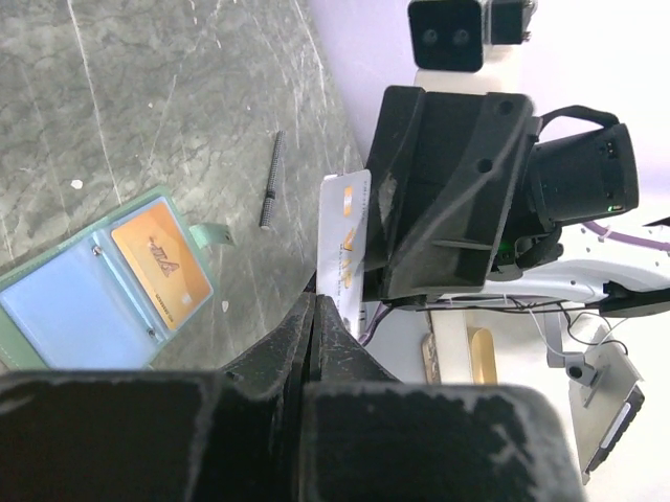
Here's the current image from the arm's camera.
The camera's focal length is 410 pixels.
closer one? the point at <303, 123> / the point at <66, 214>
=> the point at <66, 214>
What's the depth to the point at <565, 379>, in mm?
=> 1023 mm
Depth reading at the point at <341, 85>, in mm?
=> 713 mm
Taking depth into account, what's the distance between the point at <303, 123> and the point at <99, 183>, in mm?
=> 317 mm
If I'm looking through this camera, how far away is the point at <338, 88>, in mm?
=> 666 mm
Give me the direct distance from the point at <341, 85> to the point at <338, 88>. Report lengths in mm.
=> 53 mm
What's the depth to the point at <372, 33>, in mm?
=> 652 mm
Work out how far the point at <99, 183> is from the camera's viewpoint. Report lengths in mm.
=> 283 mm
